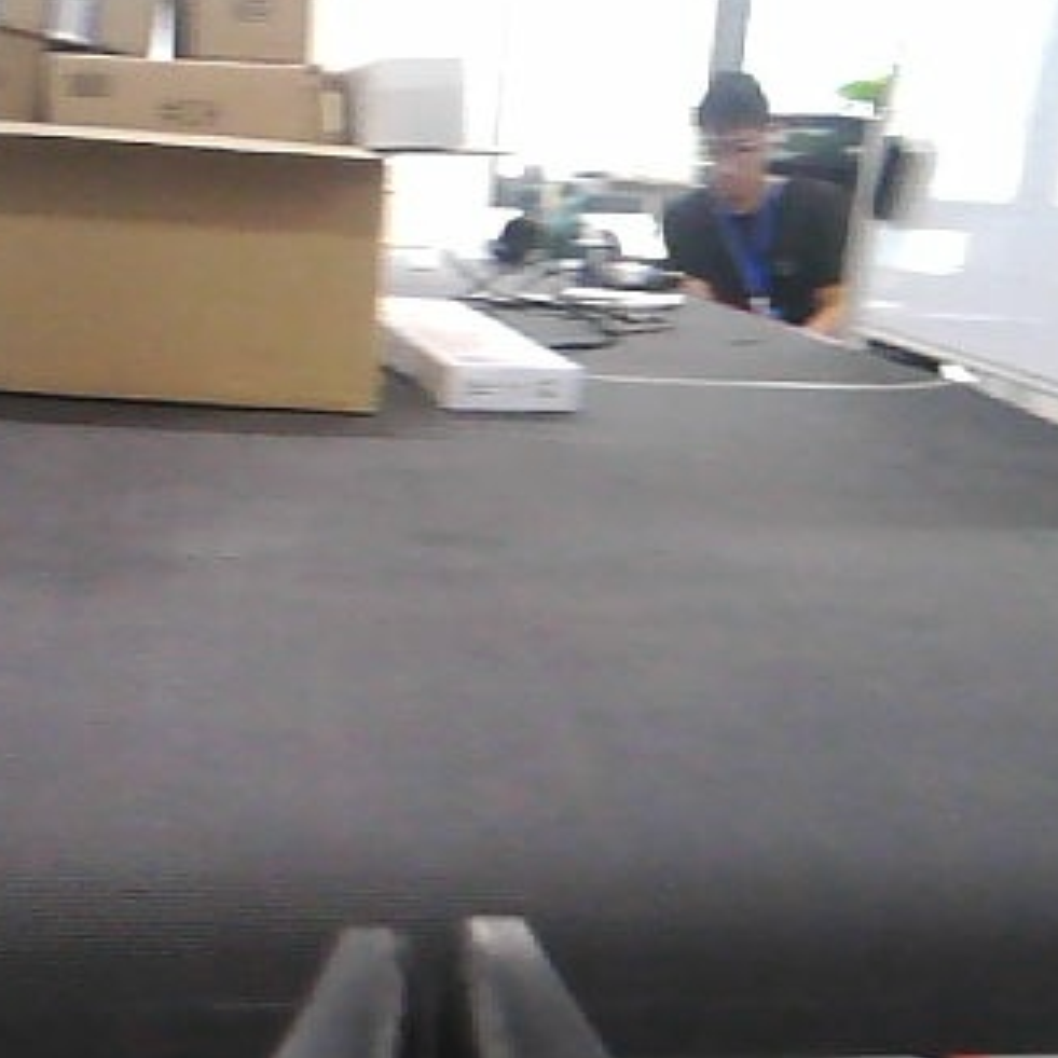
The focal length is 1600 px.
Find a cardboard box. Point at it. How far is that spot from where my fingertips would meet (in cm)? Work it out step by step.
Where the fingertips would meet: pixel (443, 1031), depth: about 12.0 cm
Cardboard box: pixel (72, 263), depth: about 146.3 cm
Forward = object depth - fingertip depth = 146.3 - 12.0 = 134.3 cm
Right of the fingertips: about -33.5 cm
Down from the fingertips: about -36.5 cm
Total distance = sqrt(forward^2 + right^2 + down^2) = sqrt(134.3^2 + (-33.5)^2 + (-36.5)^2) = 143.1 cm
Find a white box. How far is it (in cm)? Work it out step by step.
Position in the image: (402, 101)
Edges: (351, 105), (464, 105)
Size in the image = 464 - 351 = 113 px
Actual size: about 9.8 cm
Distance = focal length * actual size / size in the image = 1600 * 9.8 / 113 = 138.8 cm
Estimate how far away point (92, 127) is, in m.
1.490
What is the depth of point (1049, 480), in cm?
141.1
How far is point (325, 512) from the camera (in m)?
1.126
